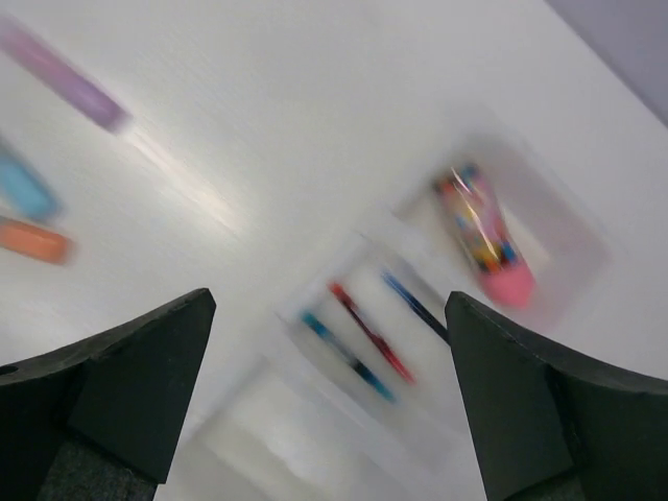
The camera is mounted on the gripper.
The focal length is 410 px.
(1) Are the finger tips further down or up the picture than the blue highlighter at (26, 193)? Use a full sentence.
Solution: In the picture, the finger tips appear further down.
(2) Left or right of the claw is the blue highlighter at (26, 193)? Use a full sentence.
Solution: The side of the gripper that the blue highlighter at (26, 193) is on is the left.
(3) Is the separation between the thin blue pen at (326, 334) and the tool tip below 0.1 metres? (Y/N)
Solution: N.
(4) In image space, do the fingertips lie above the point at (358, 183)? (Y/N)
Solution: N.
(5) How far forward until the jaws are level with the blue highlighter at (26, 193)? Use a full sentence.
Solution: The approach-axis offset between the TCP and the blue highlighter at (26, 193) is 14.9 centimetres.
